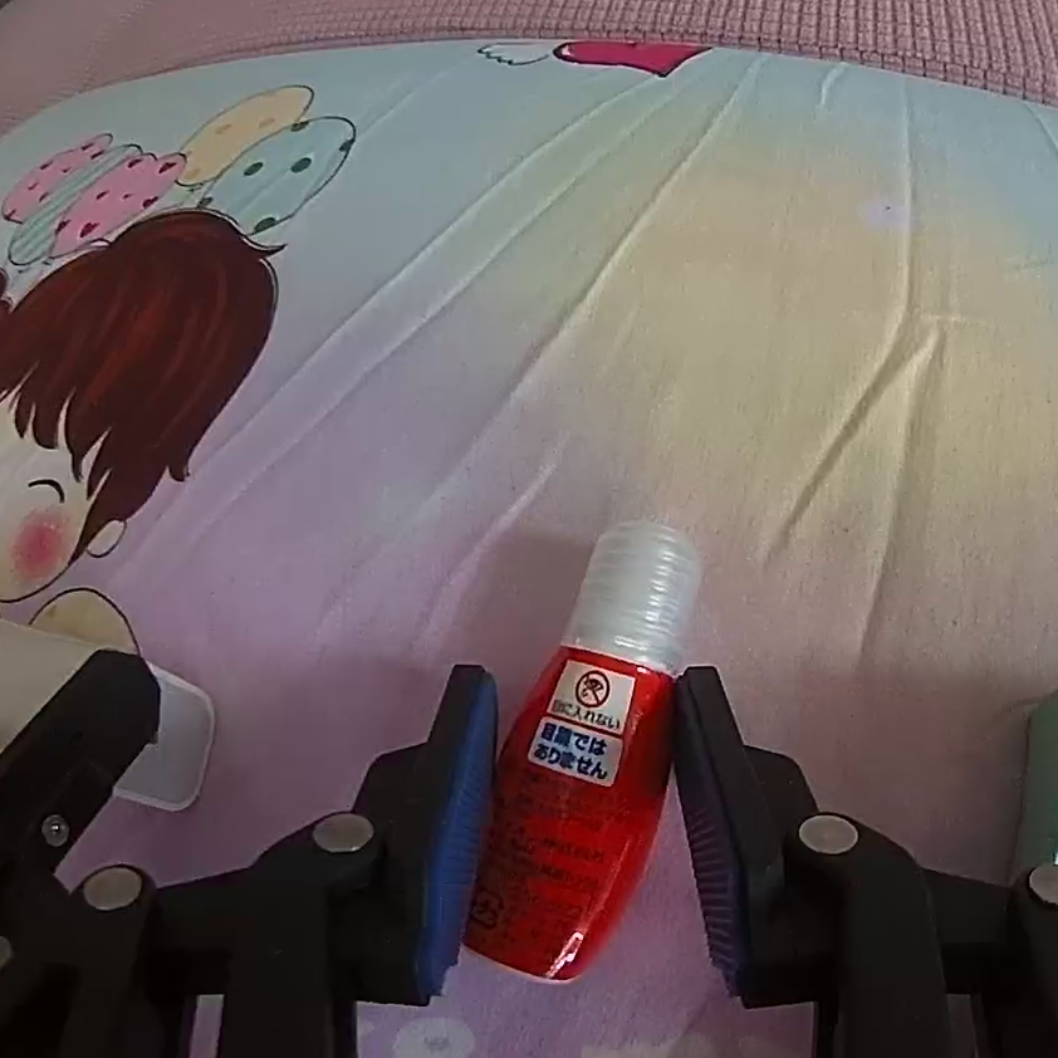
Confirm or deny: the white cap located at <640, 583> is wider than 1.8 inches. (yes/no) no
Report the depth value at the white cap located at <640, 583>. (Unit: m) The depth is 0.120 metres.
